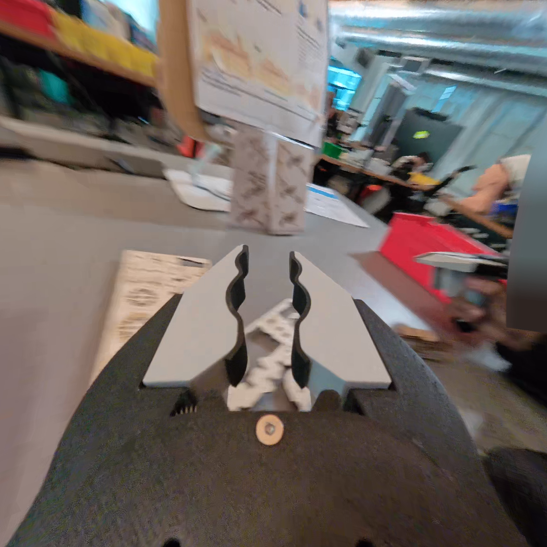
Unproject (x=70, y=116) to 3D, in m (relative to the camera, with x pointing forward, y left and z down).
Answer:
(2.484, 2.194, -1.697)

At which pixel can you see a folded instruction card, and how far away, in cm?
(267, 189), 41.4 cm

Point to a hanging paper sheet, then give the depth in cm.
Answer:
[260, 59], 35.4 cm

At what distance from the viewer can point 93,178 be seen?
380mm

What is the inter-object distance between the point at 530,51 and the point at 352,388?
20.128 feet

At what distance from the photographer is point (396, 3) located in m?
4.19

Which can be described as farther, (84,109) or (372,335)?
(84,109)

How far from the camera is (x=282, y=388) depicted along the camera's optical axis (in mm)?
216

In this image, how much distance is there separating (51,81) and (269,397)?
4118 millimetres

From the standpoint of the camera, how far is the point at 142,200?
1.250 ft

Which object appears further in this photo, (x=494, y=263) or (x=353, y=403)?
(x=494, y=263)

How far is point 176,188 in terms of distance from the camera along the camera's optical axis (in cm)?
45.4

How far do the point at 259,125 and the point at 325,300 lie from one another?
0.39 metres

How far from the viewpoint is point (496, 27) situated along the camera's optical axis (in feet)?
11.13

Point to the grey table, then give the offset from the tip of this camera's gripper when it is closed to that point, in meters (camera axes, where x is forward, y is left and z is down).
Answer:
(59, 251), offset (0.093, 0.229, -0.009)

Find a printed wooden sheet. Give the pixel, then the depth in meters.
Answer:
[142,293], 0.228 meters

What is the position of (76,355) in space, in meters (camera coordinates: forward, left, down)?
(0.178, 0.153, 0.063)

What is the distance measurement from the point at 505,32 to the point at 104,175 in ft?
19.11

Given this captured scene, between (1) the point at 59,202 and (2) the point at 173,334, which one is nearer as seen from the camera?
(2) the point at 173,334

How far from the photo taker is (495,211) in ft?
4.99

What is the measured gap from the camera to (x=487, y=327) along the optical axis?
1.119 ft

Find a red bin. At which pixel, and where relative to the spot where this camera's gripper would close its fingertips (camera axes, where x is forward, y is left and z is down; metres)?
(426, 245), offset (0.341, -0.328, -0.045)
